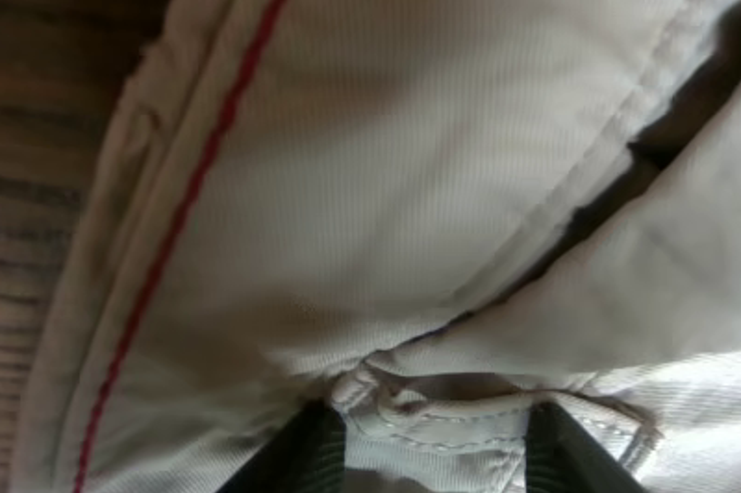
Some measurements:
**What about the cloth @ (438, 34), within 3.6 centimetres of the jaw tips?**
nope

